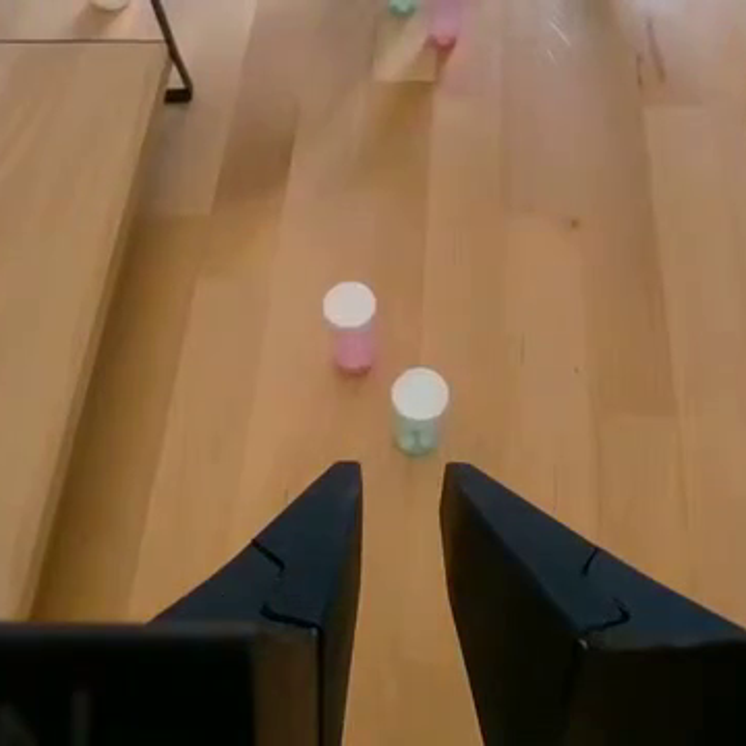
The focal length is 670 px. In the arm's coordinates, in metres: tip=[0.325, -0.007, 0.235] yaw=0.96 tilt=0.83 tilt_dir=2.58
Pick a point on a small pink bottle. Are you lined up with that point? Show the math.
Small pink bottle: at (349, 299)
Going straight down, the gripper lands at: (392, 648)
Error right in the image ≈ -0.018 m
Error up in the image ≈ 0.156 m
Image right, in the arm's axes = (cos(yaw), sin(yaw)) = (cos(0.96), sin(0.96)) = (0.574, 0.819)
Image up, in the arm's axes = (-sin(yaw), cos(yaw)) = (-0.819, 0.574)
Move = error right * image right + error up * image up = -0.018 * (0.574, 0.819) + 0.156 * (-0.819, 0.574) = (-0.138, 0.075) m
Goal = tip + move = (0.325, -0.007) + (-0.138, 0.075) = (0.187, 0.068) m
Length of the move = sqrt((-0.138)^2 + 0.075^2) = 0.157 m
Lined up (within 0.02 m)? 0.157 >= 0.02, so no
